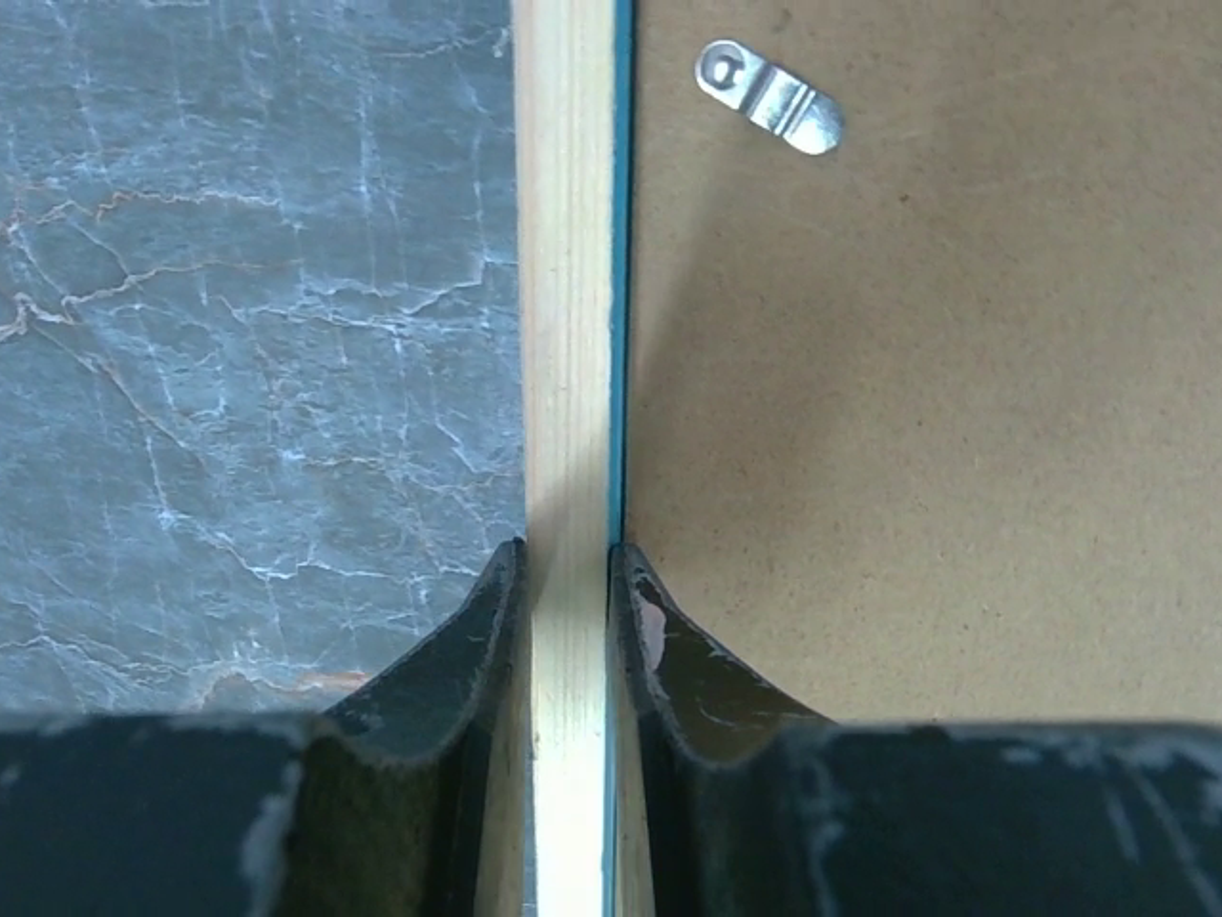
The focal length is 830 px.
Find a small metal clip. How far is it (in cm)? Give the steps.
Position in the image: (741, 81)
Opposite edges: (700, 54), (839, 139)
Size in the image = √((839 - 700)² + (139 - 54)²) = 163 px
True size ≈ 2.5 cm
Depth = focal length × true size / size in the image = 830 × 2.5 / 163 = 12.7 cm
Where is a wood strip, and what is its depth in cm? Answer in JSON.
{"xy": [556, 52], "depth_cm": 13.1}
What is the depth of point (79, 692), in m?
0.22
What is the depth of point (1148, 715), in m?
0.15
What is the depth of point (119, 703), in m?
0.22
